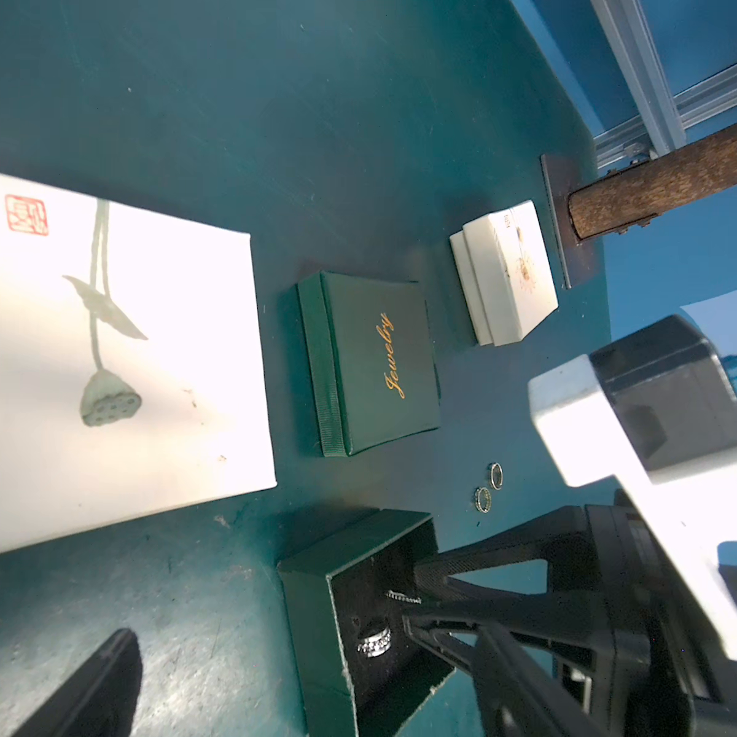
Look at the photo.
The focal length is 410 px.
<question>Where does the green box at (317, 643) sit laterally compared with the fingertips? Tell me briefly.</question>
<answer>0.003 meters to the right, approximately.</answer>
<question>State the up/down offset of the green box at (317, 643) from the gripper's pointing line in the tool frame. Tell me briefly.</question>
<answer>0.082 meters down in the wrist view.</answer>
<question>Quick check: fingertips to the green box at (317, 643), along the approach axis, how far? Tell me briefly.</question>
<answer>Looks like 0.049 meters.</answer>
